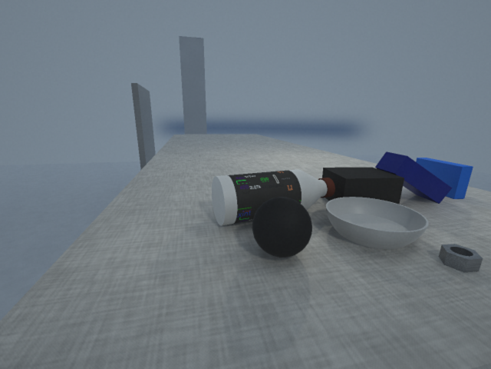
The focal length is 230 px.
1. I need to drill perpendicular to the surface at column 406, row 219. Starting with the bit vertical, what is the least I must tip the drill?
63°
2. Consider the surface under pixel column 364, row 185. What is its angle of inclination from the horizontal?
90°
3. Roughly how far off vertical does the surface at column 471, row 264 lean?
0°
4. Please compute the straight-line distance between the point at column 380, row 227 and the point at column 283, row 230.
15.4 cm
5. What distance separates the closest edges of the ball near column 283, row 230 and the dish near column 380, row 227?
4.3 cm
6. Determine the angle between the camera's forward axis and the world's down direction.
74°
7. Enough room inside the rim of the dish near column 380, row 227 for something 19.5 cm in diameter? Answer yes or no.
no
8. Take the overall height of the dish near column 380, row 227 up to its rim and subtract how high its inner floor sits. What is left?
2.1 cm
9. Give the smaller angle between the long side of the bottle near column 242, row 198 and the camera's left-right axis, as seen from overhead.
22°
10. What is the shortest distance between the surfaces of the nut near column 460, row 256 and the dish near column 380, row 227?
1.7 cm
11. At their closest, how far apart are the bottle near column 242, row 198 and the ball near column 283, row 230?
2.9 cm
